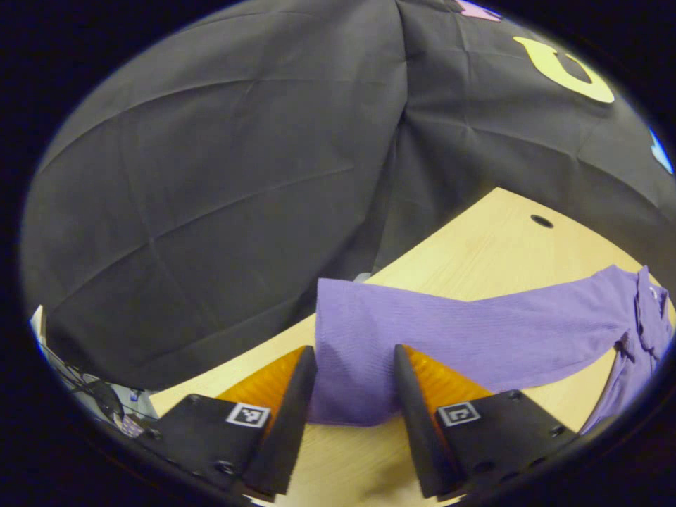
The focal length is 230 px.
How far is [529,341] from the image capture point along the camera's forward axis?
0.13m

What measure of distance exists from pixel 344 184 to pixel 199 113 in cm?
52.8

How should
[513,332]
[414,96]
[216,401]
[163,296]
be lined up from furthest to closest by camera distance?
[414,96]
[163,296]
[513,332]
[216,401]

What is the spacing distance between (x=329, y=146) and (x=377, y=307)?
615mm

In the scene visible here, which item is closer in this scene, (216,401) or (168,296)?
(216,401)

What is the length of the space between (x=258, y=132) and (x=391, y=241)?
0.80 meters

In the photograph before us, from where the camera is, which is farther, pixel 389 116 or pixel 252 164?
pixel 389 116

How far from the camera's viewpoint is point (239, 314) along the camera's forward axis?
68.0cm

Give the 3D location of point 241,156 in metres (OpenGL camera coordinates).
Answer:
(-0.245, 0.276, -0.484)

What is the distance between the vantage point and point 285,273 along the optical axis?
737mm

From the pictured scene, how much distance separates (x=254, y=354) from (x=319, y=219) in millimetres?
615

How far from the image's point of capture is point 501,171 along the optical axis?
0.53 metres

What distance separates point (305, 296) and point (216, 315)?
0.35 m

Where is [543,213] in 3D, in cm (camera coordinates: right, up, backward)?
(47.3, 11.2, -35.3)

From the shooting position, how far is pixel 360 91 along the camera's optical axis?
56.3 cm

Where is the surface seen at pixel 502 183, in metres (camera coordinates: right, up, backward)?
(0.510, 0.256, -0.538)

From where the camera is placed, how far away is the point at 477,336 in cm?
14.4

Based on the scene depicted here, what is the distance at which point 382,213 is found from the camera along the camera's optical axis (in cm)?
91.9

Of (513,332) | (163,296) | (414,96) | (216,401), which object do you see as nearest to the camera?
(216,401)

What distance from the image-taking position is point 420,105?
63.9 centimetres

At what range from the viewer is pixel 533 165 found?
421 millimetres

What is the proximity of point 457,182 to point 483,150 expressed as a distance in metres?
0.17

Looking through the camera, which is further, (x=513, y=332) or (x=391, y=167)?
(x=391, y=167)
